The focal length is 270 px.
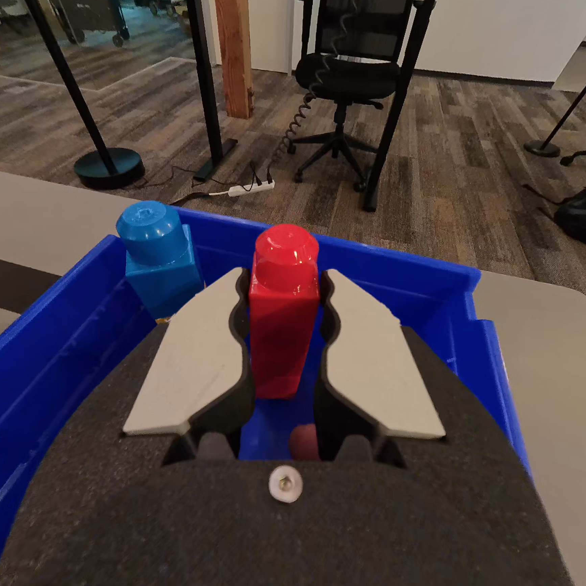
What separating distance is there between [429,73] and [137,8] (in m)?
4.442

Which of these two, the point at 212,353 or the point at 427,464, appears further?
the point at 212,353

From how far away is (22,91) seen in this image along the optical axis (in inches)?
97.21

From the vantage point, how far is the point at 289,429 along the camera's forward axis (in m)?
0.191

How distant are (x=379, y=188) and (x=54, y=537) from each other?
6.399ft

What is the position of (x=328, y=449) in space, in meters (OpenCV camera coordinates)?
(0.021, 0.094, 0.163)

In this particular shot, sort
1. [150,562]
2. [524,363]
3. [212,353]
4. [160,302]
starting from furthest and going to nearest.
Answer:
[524,363]
[160,302]
[212,353]
[150,562]

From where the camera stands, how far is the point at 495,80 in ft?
10.750

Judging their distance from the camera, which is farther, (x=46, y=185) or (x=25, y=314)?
(x=46, y=185)

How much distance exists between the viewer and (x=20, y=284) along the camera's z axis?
256 millimetres

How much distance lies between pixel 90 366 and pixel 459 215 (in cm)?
189.7

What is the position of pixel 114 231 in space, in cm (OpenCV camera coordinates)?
(-20.8, -7.1, 31.1)

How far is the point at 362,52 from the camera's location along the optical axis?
158.3 centimetres

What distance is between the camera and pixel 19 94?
7.918 feet

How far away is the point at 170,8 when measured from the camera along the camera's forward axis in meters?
4.208

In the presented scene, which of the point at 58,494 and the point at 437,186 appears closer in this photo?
the point at 58,494

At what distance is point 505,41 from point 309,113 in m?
2.406

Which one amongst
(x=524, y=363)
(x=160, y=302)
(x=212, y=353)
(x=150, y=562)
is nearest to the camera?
(x=150, y=562)

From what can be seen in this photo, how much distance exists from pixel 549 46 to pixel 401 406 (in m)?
4.703

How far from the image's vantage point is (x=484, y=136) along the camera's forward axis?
234.0 cm

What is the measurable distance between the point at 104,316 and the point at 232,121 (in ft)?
8.544

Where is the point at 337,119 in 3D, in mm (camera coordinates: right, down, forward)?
(251, -990, 1577)

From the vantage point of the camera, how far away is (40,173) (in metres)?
1.651
